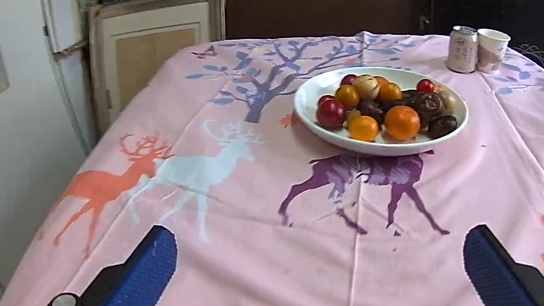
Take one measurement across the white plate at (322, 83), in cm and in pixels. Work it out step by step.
Physical size ≈ 24.9 cm
Opposite edges: (294, 105), (467, 117)
Size in the image = √((467 − 294)² + (117 − 105)²) = 173 px
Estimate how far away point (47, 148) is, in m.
1.130
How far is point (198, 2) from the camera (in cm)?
131.0
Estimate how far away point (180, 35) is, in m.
1.346
